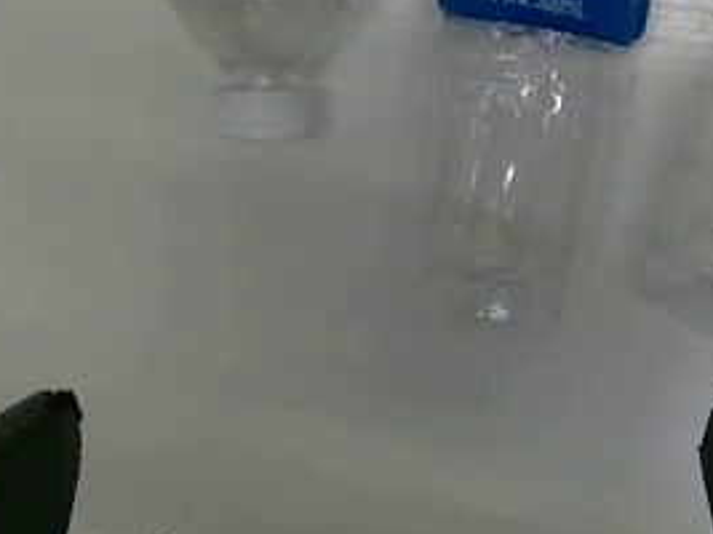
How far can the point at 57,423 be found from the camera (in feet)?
0.467

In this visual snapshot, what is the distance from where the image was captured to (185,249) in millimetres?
416

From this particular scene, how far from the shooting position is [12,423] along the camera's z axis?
13.2cm

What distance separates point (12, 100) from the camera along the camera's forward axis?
0.426 m

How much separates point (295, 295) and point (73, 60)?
12.6cm

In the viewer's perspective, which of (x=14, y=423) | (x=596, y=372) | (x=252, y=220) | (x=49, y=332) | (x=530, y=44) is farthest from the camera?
(x=49, y=332)

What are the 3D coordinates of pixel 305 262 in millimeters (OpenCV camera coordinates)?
(-19, -2, 402)

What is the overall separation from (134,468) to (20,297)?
85 mm

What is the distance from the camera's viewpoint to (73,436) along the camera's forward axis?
0.499 feet

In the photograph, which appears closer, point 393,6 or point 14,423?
point 14,423

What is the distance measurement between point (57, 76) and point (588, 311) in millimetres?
224

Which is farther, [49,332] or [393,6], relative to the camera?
[49,332]

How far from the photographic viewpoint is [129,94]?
41.0 centimetres

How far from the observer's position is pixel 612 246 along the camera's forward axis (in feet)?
1.200

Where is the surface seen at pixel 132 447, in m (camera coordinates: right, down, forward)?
(-0.093, 0.075, 0.441)

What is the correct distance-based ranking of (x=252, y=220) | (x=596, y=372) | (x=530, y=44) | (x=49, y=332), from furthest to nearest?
(x=49, y=332) > (x=252, y=220) > (x=596, y=372) > (x=530, y=44)

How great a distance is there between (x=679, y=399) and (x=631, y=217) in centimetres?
6.8

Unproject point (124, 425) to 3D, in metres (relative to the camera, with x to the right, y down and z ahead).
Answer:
(-0.096, 0.066, 0.440)

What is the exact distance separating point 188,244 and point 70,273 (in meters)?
0.055

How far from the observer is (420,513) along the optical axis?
0.408 metres

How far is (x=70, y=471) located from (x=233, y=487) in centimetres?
28.8

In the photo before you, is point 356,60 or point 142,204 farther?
point 142,204

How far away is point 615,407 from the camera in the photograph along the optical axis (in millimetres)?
377
